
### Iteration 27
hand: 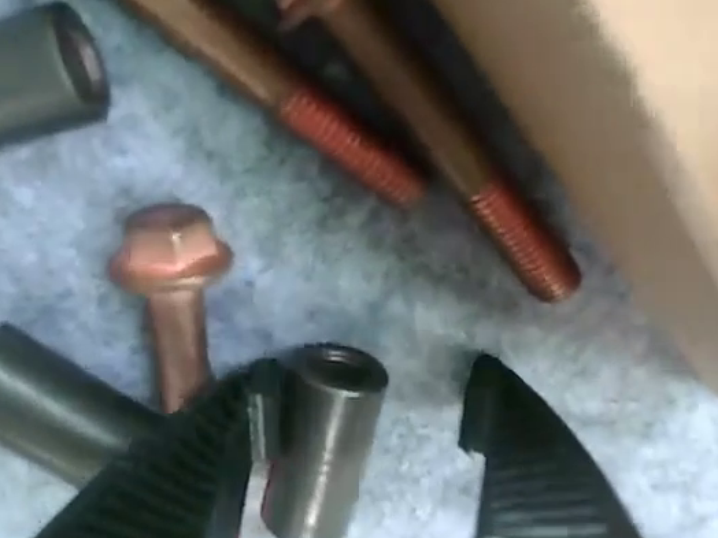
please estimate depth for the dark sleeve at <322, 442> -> 109 mm.
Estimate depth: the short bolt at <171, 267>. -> 101 mm.
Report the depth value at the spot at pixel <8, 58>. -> 87 mm.

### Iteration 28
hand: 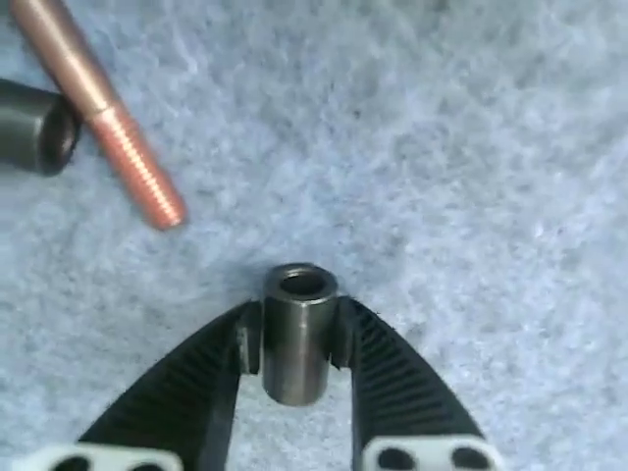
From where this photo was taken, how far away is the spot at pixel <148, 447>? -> 76 mm.
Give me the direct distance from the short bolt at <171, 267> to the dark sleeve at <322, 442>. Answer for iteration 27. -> 40 mm.
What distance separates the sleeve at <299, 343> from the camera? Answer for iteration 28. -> 108 mm.

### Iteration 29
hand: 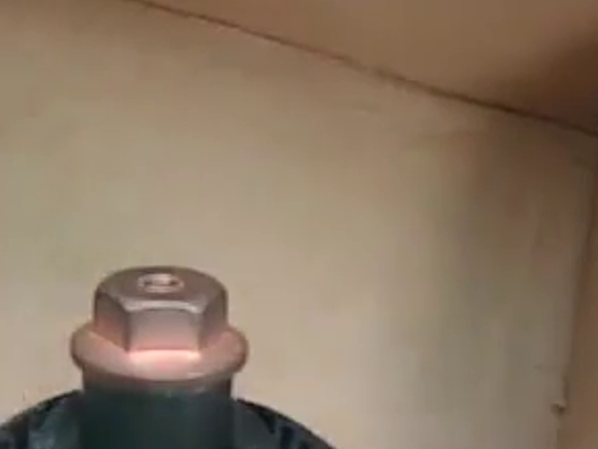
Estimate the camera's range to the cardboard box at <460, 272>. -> 219 mm.
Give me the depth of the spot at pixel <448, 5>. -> 211 mm.
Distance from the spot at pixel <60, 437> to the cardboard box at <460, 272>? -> 128 mm.

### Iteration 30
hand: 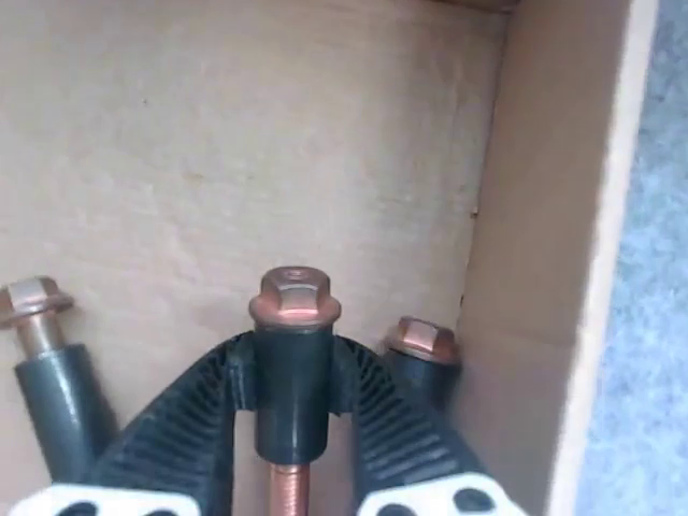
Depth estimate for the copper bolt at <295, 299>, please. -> 109 mm.

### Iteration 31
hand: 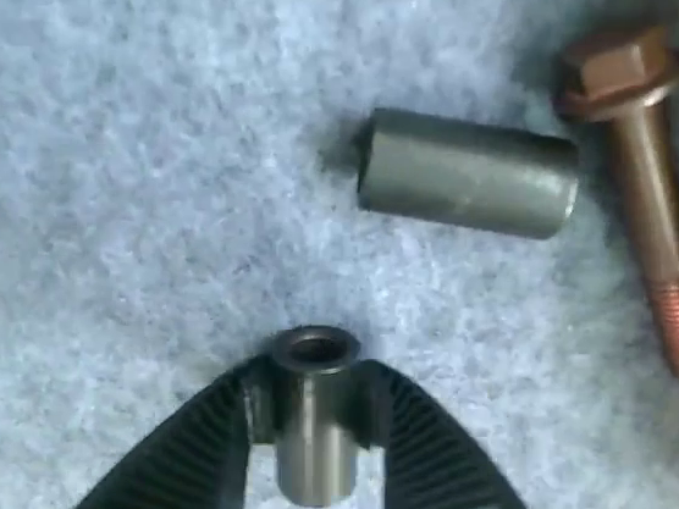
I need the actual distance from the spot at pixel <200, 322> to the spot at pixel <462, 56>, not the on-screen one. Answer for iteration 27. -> 65 mm.
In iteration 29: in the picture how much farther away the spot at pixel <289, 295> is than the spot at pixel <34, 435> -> 103 mm.
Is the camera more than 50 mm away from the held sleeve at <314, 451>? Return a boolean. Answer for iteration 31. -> True
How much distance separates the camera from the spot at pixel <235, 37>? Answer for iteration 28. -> 93 mm.
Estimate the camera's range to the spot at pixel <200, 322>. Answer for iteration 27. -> 111 mm.
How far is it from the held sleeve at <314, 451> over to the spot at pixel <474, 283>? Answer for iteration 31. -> 47 mm.
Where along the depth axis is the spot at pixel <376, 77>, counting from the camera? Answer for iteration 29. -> 238 mm.
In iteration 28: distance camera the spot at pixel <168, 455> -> 73 mm.
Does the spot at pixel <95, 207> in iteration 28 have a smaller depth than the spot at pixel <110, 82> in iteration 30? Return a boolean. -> True
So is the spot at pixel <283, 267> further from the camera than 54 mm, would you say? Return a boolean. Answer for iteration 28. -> True
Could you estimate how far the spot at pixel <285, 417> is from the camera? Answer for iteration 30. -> 113 mm.
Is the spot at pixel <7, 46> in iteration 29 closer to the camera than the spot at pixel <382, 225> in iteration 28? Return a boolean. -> False
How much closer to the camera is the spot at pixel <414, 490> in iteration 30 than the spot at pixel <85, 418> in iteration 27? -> 30 mm.
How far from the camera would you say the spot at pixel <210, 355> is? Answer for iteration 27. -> 119 mm.
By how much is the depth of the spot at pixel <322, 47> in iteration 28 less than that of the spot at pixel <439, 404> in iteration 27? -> 34 mm.
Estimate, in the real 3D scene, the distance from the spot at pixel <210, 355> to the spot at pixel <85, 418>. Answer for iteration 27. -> 24 mm.
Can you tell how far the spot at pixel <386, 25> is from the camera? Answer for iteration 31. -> 96 mm.
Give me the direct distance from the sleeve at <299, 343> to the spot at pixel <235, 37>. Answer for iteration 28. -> 71 mm.
